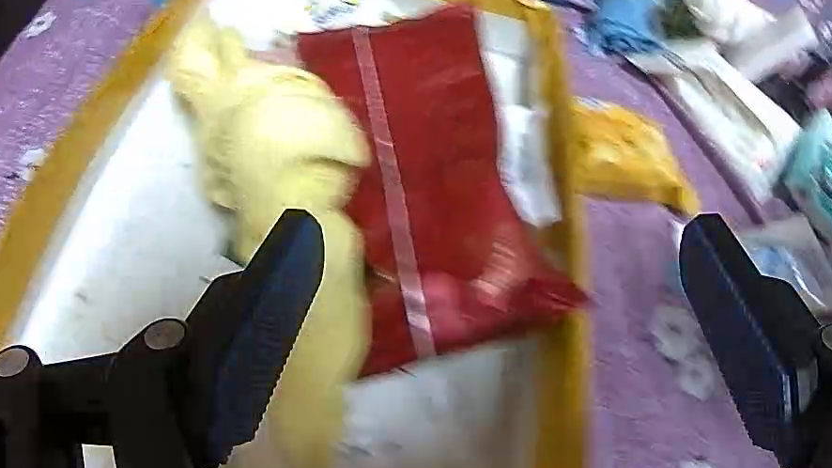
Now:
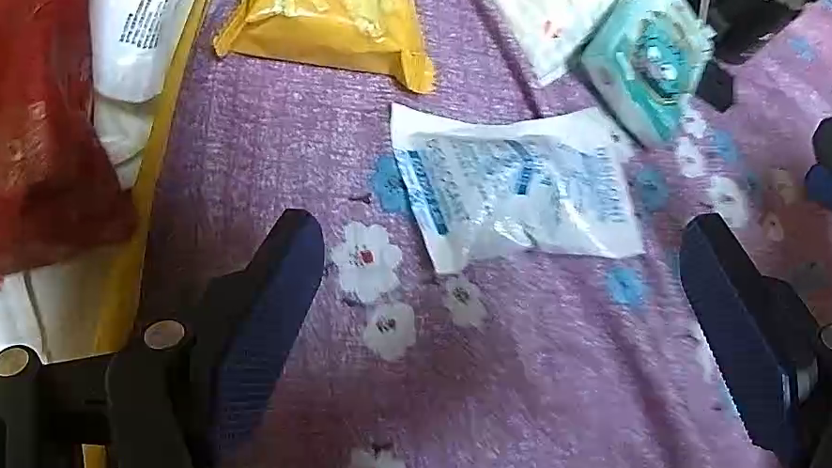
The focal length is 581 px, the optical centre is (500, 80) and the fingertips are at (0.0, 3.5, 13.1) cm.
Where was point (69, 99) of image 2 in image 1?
[518, 220]
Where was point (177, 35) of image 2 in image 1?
[551, 176]
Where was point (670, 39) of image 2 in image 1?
out of view
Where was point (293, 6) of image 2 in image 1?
[613, 154]
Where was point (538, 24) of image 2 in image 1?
[751, 159]
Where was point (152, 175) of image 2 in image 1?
[583, 274]
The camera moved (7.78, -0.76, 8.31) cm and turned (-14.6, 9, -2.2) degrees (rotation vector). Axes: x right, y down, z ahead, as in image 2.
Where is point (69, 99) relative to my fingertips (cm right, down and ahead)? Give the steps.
Same point in image 1: (518, 220)
Lens distortion: too large to triangulate
Depth ≈ 11.1 cm
Right of the camera ≈ -10.3 cm
Down from the camera ≈ 0.4 cm
From the fingertips = (right, down, depth) − fingertips = (-10.3, 0.4, 11.1) − (0.0, 3.5, 13.1) = (-10.3, -3.1, -2.0) cm
Between the fingers? no
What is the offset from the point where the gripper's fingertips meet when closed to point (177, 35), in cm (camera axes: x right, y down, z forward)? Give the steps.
Same point in image 1: (551, 176)
Lens distortion: too large to triangulate
Depth ≈ 16.4 cm
Right of the camera ≈ -10.3 cm
Down from the camera ≈ -1.4 cm
From the fingertips = (right, down, depth) − fingertips = (-10.3, -1.4, 16.4) − (0.0, 3.5, 13.1) = (-10.3, -4.9, 3.3) cm
Between the fingers? no
